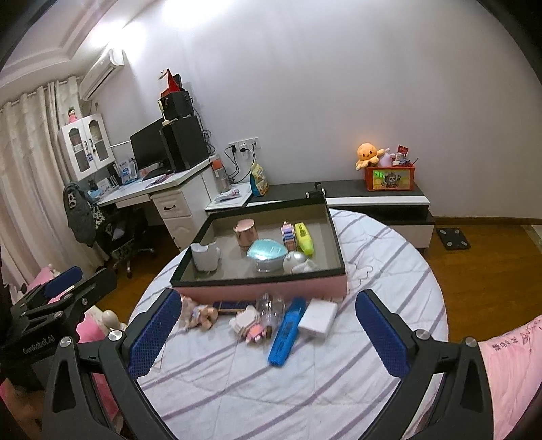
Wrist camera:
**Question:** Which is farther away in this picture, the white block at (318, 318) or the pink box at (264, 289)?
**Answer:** The pink box

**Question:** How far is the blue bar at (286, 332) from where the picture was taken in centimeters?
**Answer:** 25 cm

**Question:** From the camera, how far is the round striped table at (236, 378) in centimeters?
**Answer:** 21 cm

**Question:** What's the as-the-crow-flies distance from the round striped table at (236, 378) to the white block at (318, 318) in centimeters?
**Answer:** 13 cm

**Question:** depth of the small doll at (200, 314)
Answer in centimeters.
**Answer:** 29 cm

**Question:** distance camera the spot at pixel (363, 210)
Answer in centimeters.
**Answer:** 111 cm

